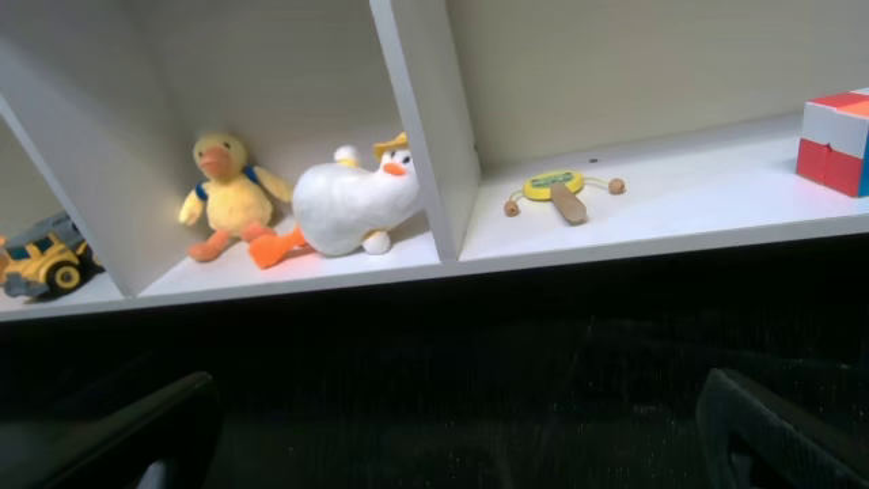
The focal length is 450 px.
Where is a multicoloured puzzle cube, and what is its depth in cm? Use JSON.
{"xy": [834, 148], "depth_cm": 27.8}
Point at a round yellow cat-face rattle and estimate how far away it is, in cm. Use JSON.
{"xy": [557, 185], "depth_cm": 37.5}
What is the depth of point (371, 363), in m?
0.385
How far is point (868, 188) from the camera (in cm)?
26.8
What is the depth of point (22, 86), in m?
0.347
